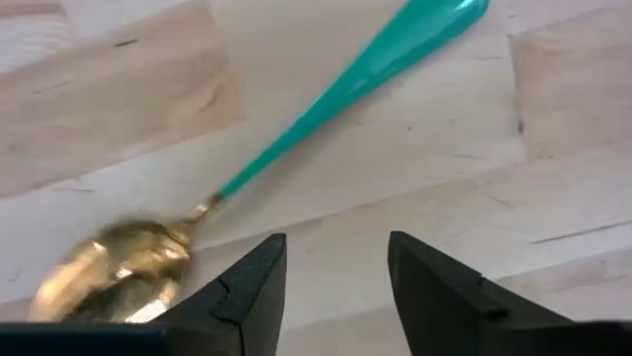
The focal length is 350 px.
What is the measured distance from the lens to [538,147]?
0.412 ft

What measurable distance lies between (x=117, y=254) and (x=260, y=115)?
0.272 feet

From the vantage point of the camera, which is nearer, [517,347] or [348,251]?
[517,347]

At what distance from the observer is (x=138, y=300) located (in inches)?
5.55

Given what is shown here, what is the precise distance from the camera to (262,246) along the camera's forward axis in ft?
0.303

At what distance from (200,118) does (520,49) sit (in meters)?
0.111

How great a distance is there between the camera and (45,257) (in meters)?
0.147

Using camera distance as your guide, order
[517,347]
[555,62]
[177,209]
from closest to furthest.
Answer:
[517,347] → [555,62] → [177,209]

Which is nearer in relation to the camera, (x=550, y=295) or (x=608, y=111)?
(x=608, y=111)

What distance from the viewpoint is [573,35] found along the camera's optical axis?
0.115 metres

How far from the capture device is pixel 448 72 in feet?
0.392

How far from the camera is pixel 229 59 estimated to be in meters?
0.121

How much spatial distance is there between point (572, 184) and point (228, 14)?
134 mm

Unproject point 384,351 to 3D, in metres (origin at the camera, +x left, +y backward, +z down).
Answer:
(-0.030, -0.153, 0.076)

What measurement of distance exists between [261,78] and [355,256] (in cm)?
7.6

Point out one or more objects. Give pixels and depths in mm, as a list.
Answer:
- spoon [319, 113]: 124 mm

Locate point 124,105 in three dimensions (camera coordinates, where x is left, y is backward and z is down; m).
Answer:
(0.070, -0.127, -0.026)

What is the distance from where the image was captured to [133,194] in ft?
0.448
